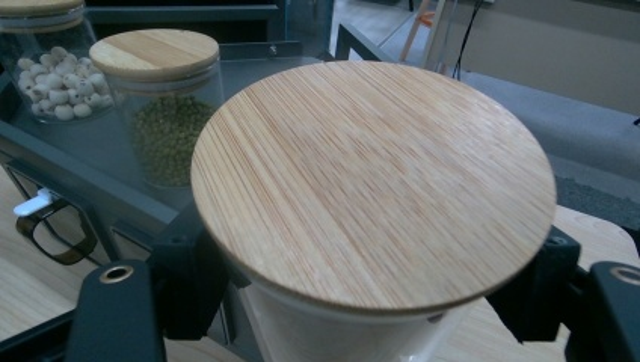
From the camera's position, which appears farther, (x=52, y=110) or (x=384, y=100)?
(x=52, y=110)

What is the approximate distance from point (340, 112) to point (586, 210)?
175.1 cm

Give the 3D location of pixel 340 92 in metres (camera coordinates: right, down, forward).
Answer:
(0.004, -0.018, 0.066)

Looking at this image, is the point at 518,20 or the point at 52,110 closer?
the point at 52,110

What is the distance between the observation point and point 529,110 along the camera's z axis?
2.00 metres

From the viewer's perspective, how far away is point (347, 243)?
1.71 inches

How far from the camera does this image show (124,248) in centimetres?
20.6

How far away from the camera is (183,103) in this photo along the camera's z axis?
0.18m

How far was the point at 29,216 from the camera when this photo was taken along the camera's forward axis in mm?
209

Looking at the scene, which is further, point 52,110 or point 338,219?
point 52,110

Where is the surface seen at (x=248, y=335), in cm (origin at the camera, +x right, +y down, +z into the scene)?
(-4.2, 9.1, 19.2)

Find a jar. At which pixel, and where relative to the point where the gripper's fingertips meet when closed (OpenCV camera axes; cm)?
(363, 300), offset (-0.4, 0.8, -7.4)

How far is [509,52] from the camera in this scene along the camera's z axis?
1.32 metres

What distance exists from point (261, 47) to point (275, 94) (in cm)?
33.1

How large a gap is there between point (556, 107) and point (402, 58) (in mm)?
1042

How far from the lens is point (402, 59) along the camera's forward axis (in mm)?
2373

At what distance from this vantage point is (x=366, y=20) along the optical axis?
3.06 metres

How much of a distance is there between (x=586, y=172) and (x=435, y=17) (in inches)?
41.58
